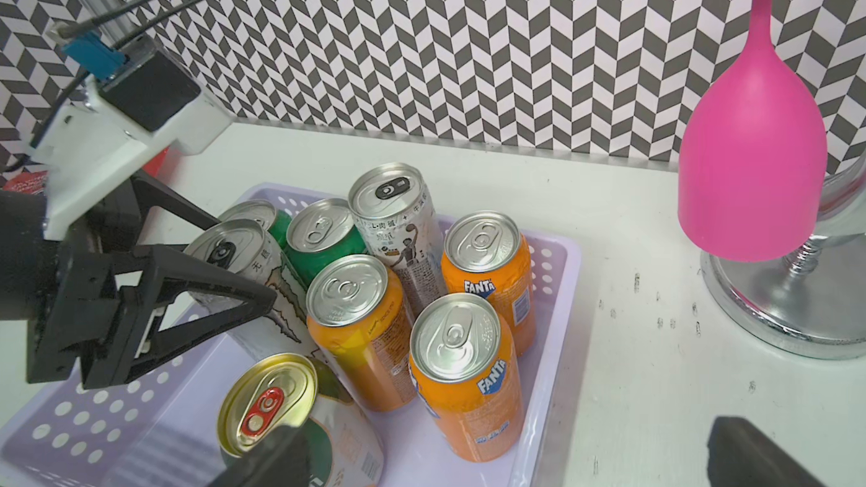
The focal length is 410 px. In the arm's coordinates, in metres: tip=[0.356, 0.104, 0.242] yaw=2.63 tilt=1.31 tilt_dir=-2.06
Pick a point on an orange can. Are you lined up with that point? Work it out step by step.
Orange can: at (461, 342)
Going straight down, the gripper lands: below the picture
Gap right in the picture ≈ -0.025 m
Gap up in the picture ≈ 0.090 m
Picture right, in the arm's axes = (cos(yaw), sin(yaw)) = (cos(2.63), sin(2.63)) = (-0.872, 0.490)
Picture up, in the arm's axes = (-sin(yaw), cos(yaw)) = (-0.490, -0.872)
Move = gap right * picture right + gap up * picture up = -0.025 * (-0.872, 0.490) + 0.090 * (-0.490, -0.872) = (-0.022, -0.091) m
Goal = tip + move = (0.356, 0.104) + (-0.022, -0.091) = (0.334, 0.013) m
Length of the move = sqrt((-0.022)^2 + (-0.091)^2) = 0.094 m
Lined up (within 0.02 m)? 0.094 >= 0.02, so no
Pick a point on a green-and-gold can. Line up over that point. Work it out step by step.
Green-and-gold can: at (292, 391)
Going straight down, the gripper lands: below the picture
Gap right in the picture ≈ -0.123 m
Gap up in the picture ≈ 0.070 m
Picture right, in the arm's axes = (cos(yaw), sin(yaw)) = (cos(2.63), sin(2.63)) = (-0.872, 0.490)
Picture up, in the arm's axes = (-sin(yaw), cos(yaw)) = (-0.490, -0.872)
Move = gap right * picture right + gap up * picture up = -0.123 * (-0.872, 0.490) + 0.070 * (-0.490, -0.872) = (0.073, -0.121) m
Goal = tip + move = (0.356, 0.104) + (0.073, -0.121) = (0.429, -0.017) m
Length of the move = sqrt(0.073^2 + (-0.121)^2) = 0.141 m
Lined up to begin with (within 0.02 m)? 0.141 >= 0.02, so no
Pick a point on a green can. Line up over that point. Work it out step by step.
Green can: at (325, 238)
Going straight down, the gripper lands: below the picture
Gap right in the picture ≈ -0.132 m
Gap up in the picture ≈ 0.175 m
Picture right, in the arm's axes = (cos(yaw), sin(yaw)) = (cos(2.63), sin(2.63)) = (-0.872, 0.490)
Picture up, in the arm's axes = (-sin(yaw), cos(yaw)) = (-0.490, -0.872)
Move = gap right * picture right + gap up * picture up = -0.132 * (-0.872, 0.490) + 0.175 * (-0.490, -0.872) = (0.029, -0.217) m
Goal = tip + move = (0.356, 0.104) + (0.029, -0.217) = (0.385, -0.113) m
Length of the move = sqrt(0.029^2 + (-0.217)^2) = 0.219 m
Lined up to begin with (within 0.02 m)? 0.219 >= 0.02, so no
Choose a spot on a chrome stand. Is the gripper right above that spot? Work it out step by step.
Chrome stand: at (817, 300)
Going straight down, the gripper lands: below the picture
Gap right in the picture ≈ 0.248 m
Gap up in the picture ≈ 0.165 m
Picture right, in the arm's axes = (cos(yaw), sin(yaw)) = (cos(2.63), sin(2.63)) = (-0.872, 0.490)
Picture up, in the arm's axes = (-sin(yaw), cos(yaw)) = (-0.490, -0.872)
Move = gap right * picture right + gap up * picture up = 0.248 * (-0.872, 0.490) + 0.165 * (-0.490, -0.872) = (-0.297, -0.022) m
Goal = tip + move = (0.356, 0.104) + (-0.297, -0.022) = (0.059, 0.082) m
Length of the move = sqrt((-0.297)^2 + (-0.022)^2) = 0.298 m
Lined up (within 0.02 m)? 0.298 >= 0.02, so no
